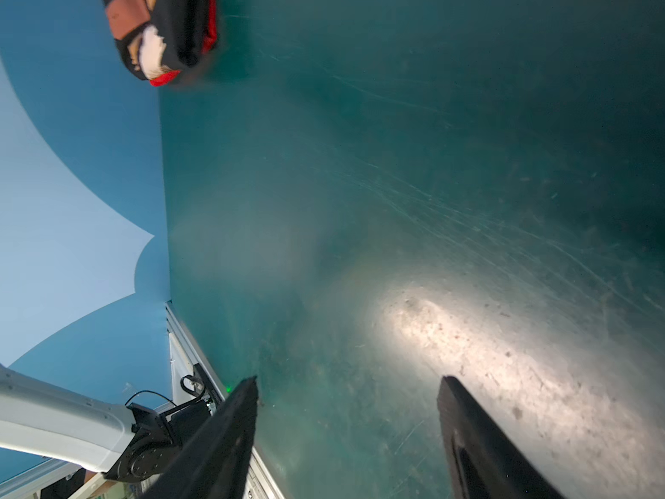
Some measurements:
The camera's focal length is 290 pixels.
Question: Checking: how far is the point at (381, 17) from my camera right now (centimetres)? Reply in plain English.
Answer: About 17.1 centimetres from the camera.

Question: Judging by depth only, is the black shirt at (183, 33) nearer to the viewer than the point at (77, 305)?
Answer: yes

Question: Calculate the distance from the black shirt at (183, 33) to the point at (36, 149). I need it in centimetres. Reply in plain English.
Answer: ~38.7 centimetres

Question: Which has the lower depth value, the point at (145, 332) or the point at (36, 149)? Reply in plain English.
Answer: The point at (36, 149) is closer.

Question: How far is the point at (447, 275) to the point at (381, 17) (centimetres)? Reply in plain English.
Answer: They're about 15.4 centimetres apart.

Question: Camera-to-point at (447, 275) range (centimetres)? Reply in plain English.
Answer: Close to 16.7 centimetres.

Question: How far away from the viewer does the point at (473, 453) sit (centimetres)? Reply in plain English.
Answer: 7.4 centimetres or so.

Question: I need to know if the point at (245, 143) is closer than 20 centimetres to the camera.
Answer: no

